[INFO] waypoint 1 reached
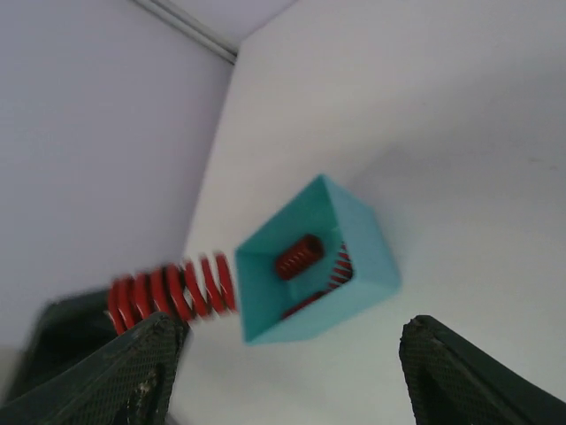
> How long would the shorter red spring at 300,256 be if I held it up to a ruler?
2.4 inches
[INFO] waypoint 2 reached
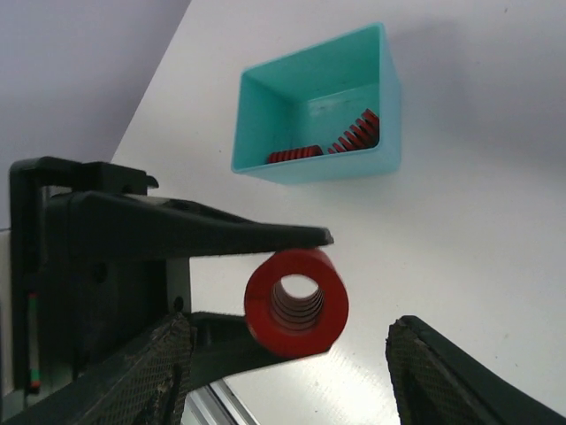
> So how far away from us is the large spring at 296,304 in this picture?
4.6 inches
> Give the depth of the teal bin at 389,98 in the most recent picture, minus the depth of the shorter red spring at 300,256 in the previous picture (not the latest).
-3.7 inches
